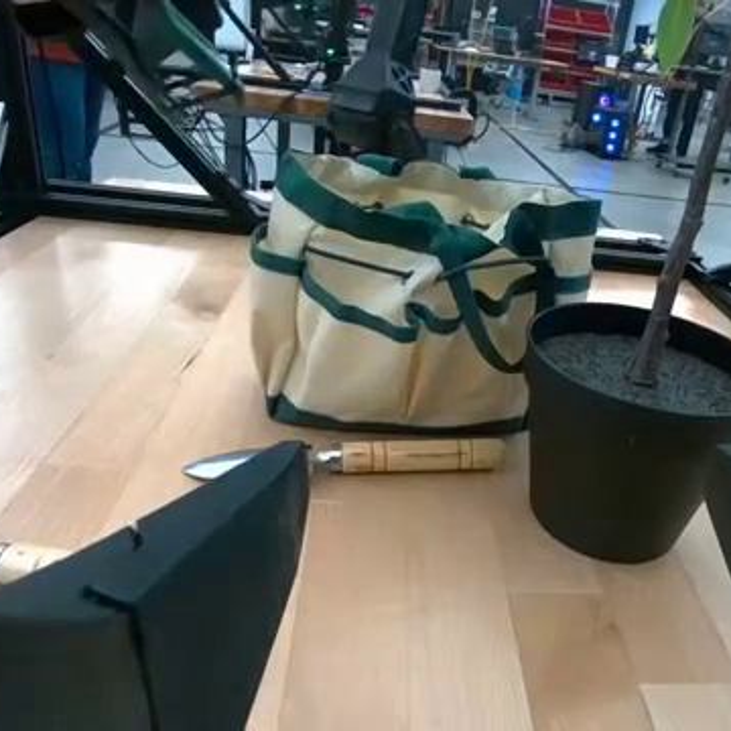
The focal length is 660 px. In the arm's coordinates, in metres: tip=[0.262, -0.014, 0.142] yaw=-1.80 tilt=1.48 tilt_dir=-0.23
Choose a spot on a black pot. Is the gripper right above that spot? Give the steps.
Black pot: at (622, 455)
Spot straight below the gripper: below the image
Offset right in the image ≈ 0.072 m
Offset up in the image ≈ 0.149 m
Image right, in the arm's axes = (cos(yaw), sin(yaw)) = (cos(-1.80), sin(-1.80)) = (-0.227, -0.974)
Image up, in the arm's axes = (-sin(yaw), cos(yaw)) = (0.974, -0.227)
Move = offset right * image right + offset up * image up = 0.072 * (-0.227, -0.974) + 0.149 * (0.974, -0.227) = (0.129, -0.104) m
Goal = tip + move = (0.262, -0.014) + (0.129, -0.104) = (0.391, -0.118) m
Distance to move = sqrt(0.129^2 + (-0.104)^2) = 0.166 m
Lined up (within 0.02 m)? 0.166 >= 0.02, so no
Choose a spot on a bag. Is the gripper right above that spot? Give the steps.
Bag: at (413, 254)
Spot straight below the gripper: below the image
Offset right in the image ≈ -0.029 m
Offset up in the image ≈ 0.234 m
Image right, in the arm's axes = (cos(yaw), sin(yaw)) = (cos(-1.80), sin(-1.80)) = (-0.227, -0.974)
Image up, in the arm's axes = (-sin(yaw), cos(yaw)) = (0.974, -0.227)
Move = offset right * image right + offset up * image up = -0.029 * (-0.227, -0.974) + 0.234 * (0.974, -0.227) = (0.234, -0.025) m
Goal = tip + move = (0.262, -0.014) + (0.234, -0.025) = (0.496, -0.039) m
Distance to move = sqrt(0.234^2 + (-0.025)^2) = 0.235 m
Lined up (within 0.02 m)? 0.235 >= 0.02, so no
